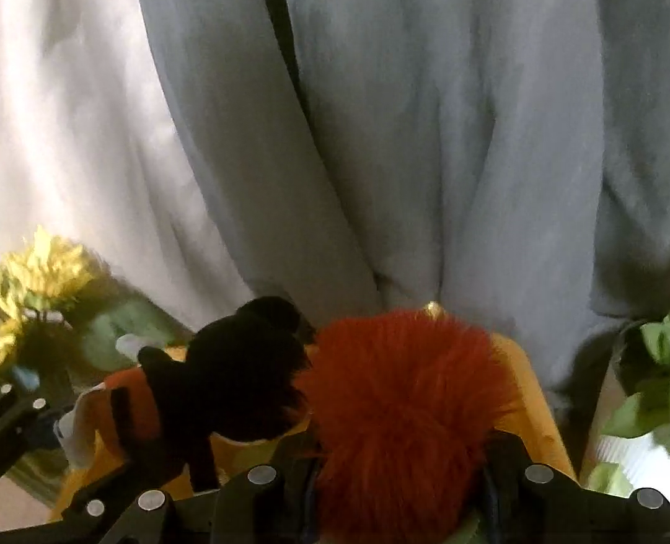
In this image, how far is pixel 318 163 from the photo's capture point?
240 millimetres

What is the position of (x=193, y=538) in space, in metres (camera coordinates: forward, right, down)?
(0.064, -0.034, 0.056)

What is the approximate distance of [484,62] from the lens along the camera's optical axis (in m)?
0.180

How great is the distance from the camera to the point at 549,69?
0.155m

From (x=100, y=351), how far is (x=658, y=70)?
1.570 ft

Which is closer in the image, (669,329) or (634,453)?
(634,453)

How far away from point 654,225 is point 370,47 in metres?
0.255

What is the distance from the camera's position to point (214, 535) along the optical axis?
0.191 feet

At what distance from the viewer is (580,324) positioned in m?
0.260

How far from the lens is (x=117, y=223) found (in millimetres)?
283

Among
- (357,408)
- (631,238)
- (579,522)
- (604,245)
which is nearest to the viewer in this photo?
(579,522)

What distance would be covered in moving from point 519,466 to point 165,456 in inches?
5.04

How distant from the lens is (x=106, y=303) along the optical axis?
30.5 cm

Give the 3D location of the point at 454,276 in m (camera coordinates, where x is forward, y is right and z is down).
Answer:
(0.264, 0.085, 0.003)

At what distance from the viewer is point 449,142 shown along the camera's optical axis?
24.2 centimetres

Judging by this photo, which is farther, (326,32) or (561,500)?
(326,32)

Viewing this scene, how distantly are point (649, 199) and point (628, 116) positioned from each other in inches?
2.76

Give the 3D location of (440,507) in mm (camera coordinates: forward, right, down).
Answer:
(71, 22, 53)

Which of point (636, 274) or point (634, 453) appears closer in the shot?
point (634, 453)

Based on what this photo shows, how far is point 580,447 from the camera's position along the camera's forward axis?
0.275m

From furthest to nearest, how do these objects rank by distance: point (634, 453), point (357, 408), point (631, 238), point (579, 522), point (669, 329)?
1. point (631, 238)
2. point (669, 329)
3. point (634, 453)
4. point (357, 408)
5. point (579, 522)

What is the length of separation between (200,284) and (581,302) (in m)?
0.325

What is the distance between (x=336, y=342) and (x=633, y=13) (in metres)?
0.301
